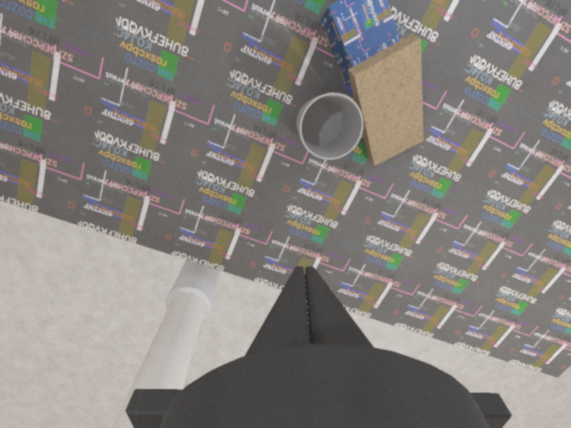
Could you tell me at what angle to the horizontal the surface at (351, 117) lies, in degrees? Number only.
87
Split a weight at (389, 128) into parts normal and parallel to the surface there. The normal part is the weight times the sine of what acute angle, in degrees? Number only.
62
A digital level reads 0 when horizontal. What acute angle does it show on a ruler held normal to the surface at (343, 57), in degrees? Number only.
1
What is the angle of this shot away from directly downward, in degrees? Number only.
22
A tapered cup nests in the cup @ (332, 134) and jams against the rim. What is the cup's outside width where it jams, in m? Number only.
0.083
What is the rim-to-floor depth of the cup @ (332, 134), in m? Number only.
0.091
